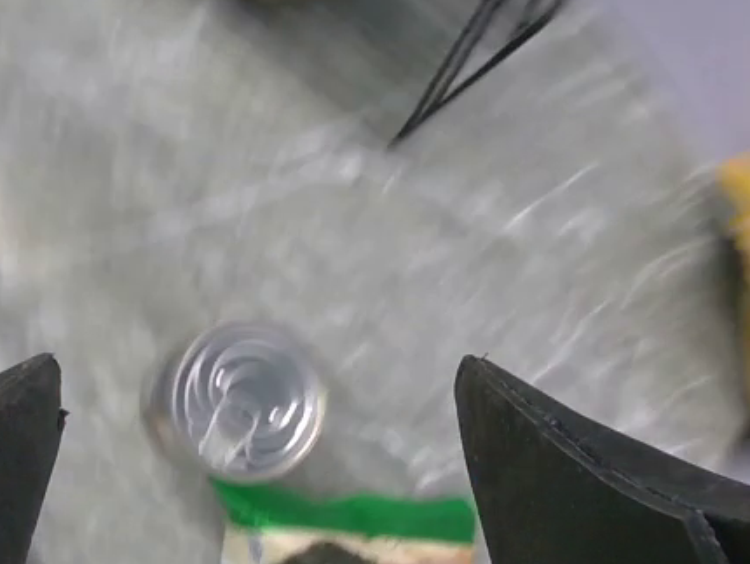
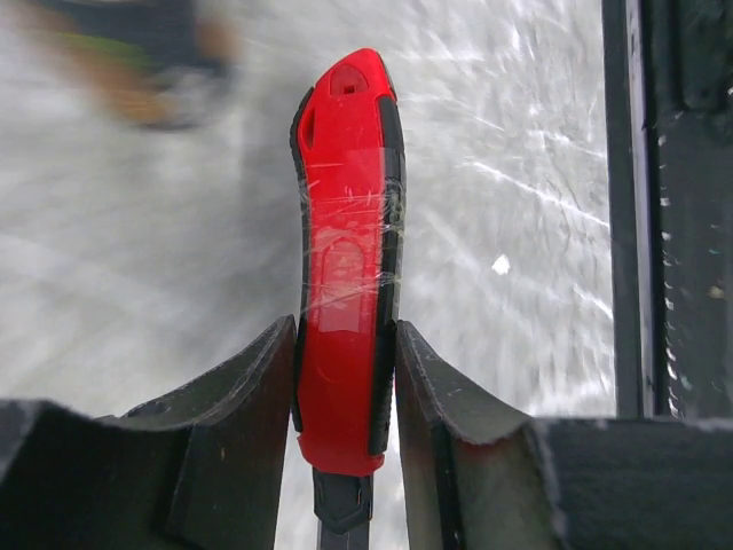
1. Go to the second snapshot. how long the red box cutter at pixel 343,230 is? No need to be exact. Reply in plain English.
That's around 142mm.
